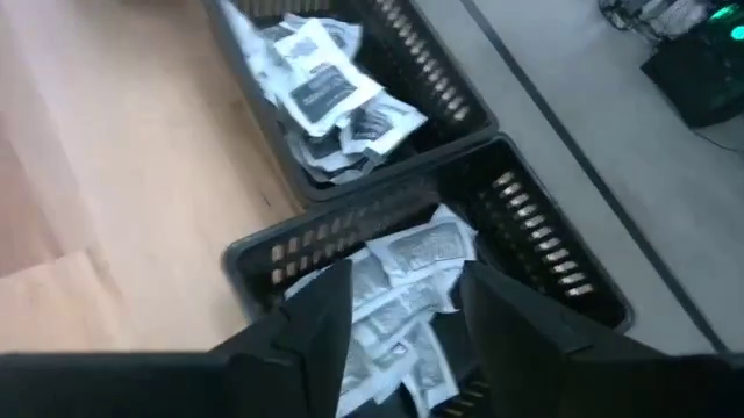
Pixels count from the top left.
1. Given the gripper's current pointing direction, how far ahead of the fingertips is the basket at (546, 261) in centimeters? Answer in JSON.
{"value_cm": 8.3}
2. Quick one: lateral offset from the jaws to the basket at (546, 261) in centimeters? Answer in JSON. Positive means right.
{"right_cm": 8.2}
